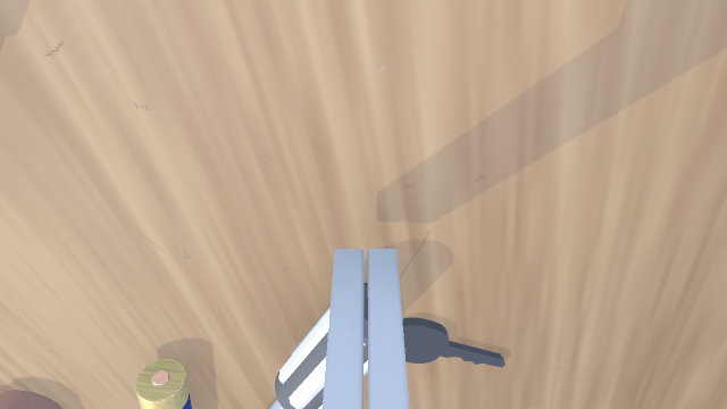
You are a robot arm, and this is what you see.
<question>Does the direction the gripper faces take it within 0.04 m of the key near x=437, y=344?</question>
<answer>No.</answer>
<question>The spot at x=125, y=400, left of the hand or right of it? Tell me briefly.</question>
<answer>For the spot at x=125, y=400, it's left.</answer>
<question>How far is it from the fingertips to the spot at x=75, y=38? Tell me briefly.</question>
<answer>Estimated at 0.090 m.</answer>
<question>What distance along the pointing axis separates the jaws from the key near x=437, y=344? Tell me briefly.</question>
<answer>Roughly 0.007 m ahead of the tips.</answer>
